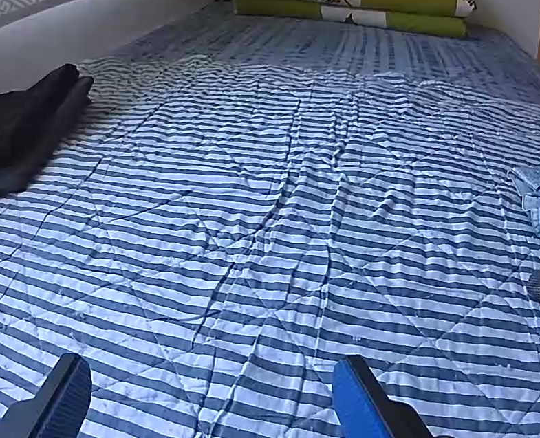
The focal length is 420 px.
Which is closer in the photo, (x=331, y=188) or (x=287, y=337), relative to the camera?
(x=287, y=337)

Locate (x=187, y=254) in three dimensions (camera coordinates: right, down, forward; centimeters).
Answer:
(-8.5, 3.7, 43.7)

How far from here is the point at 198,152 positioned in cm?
61.3

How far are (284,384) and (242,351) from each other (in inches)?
1.80

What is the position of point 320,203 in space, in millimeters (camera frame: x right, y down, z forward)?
(60, -19, 507)

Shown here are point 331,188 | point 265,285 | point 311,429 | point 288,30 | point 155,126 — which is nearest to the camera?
point 311,429

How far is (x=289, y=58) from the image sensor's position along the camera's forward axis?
1014mm

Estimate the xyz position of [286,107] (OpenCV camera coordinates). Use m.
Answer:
(0.033, -0.200, 0.749)

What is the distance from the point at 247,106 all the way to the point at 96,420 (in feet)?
1.968

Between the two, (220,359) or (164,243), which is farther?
(164,243)

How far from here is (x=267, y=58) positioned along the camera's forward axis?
100.9cm

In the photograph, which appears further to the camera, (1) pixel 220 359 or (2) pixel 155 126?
(2) pixel 155 126

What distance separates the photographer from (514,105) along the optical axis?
2.642 ft

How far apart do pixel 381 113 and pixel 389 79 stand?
20.7cm

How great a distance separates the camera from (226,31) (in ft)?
4.109

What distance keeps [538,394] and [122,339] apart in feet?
1.213

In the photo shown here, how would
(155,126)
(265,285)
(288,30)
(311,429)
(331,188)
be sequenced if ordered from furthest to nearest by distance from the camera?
(288,30) → (155,126) → (331,188) → (265,285) → (311,429)

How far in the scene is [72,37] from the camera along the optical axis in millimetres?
992

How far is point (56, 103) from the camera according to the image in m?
0.655

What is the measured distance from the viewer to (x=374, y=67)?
95.2cm

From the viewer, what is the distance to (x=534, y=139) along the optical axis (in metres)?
0.671

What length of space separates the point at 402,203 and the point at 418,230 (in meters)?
0.053

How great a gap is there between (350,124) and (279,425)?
0.518 meters
